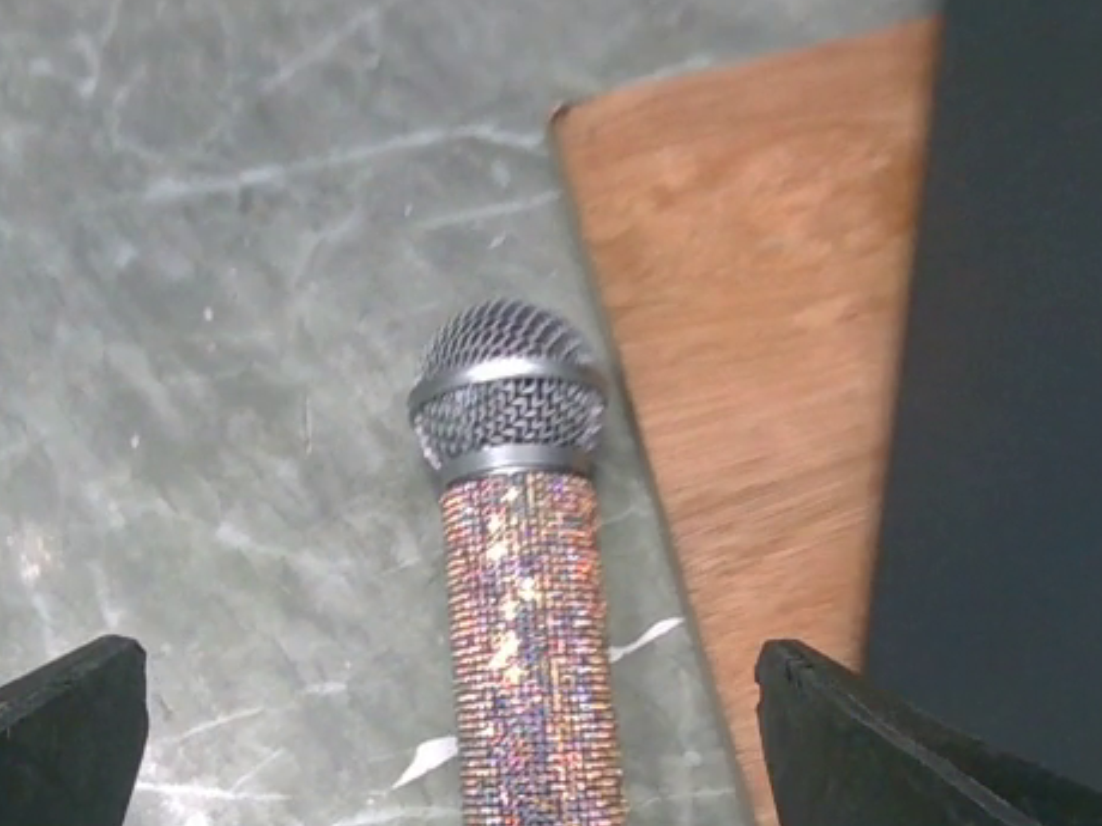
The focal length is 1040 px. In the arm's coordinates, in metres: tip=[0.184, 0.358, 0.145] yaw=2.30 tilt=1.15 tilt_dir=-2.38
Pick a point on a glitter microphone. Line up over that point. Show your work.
Glitter microphone: pixel (545, 755)
Going straight down, the gripper lands at: (491, 727)
Error right in the picture ~ 0.012 m
Error up in the picture ~ -0.007 m
Picture right, in the arm's axes = (cos(yaw), sin(yaw)) = (cos(2.30), sin(2.30)) = (-0.666, 0.746)
Picture up, in the arm's axes = (-sin(yaw), cos(yaw)) = (-0.746, -0.666)
Move = error right * picture right + error up * picture up = 0.012 * (-0.666, 0.746) + (-0.007) * (-0.746, -0.666) = (-0.003, 0.014) m
Target = tip + move = (0.184, 0.358) + (-0.003, 0.014) = (0.181, 0.372) m
Distance to move = sqrt((-0.003)**2 + 0.014**2) = 0.014 m
Lined up already (within 0.02 m)? 0.014 < 0.02, so yes
